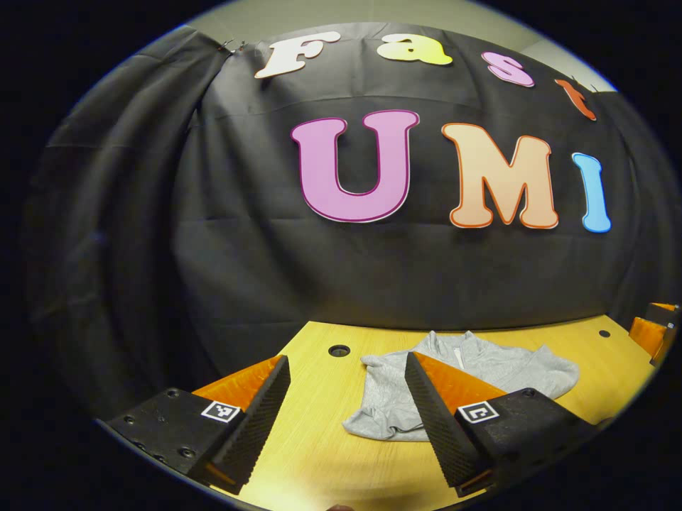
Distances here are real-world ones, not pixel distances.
Straight-line distance, point (226, 213) to point (406, 267): five hundred thirteen millimetres.
In this image, the depth of point (327, 245) is roughly five hundred sixty-five millimetres.
The camera sees point (244, 311) at a depth of six hundred twenty-seven millimetres.
